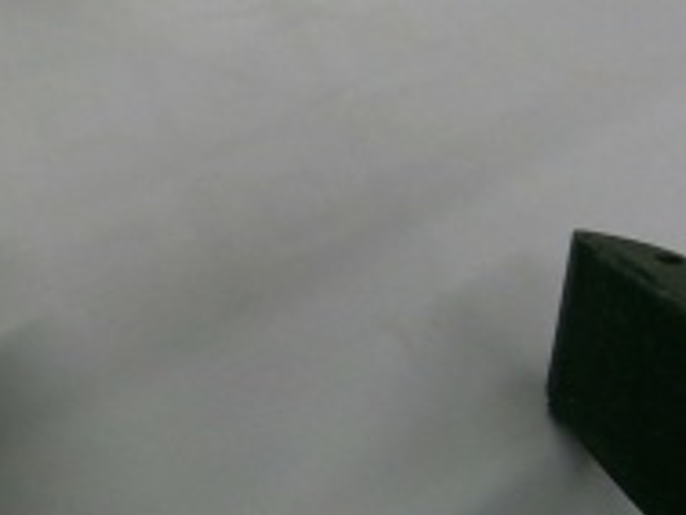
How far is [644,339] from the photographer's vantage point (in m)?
0.080

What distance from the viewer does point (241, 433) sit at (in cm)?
10.4

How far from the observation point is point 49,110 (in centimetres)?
12.2

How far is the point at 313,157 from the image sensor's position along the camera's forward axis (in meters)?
0.126

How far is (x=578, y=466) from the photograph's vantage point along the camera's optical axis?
0.110m

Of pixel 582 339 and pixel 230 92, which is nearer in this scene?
pixel 582 339

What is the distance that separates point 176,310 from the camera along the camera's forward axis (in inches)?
4.34

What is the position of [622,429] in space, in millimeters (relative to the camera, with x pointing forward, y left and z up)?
(85, -27, -17)

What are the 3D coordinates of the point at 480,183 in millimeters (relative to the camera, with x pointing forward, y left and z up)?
(129, -21, 12)

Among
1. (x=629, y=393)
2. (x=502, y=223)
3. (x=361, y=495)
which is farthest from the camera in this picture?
(x=502, y=223)

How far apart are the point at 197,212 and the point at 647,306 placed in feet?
0.209

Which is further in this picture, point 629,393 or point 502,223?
point 502,223

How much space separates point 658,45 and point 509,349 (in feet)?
0.218

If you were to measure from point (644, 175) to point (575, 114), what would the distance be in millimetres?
14

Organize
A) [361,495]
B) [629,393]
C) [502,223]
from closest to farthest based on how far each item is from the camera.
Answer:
[629,393], [361,495], [502,223]

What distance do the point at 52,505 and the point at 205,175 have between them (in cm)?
5.3

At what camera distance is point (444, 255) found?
121 millimetres

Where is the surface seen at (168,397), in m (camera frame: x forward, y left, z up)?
(0.104, 0.023, -0.019)

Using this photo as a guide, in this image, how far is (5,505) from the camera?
0.094 meters

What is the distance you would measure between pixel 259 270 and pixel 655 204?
62 millimetres

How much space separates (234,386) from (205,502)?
0.62 inches

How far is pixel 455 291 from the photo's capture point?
0.119 meters

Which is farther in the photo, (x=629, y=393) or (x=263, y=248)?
(x=263, y=248)
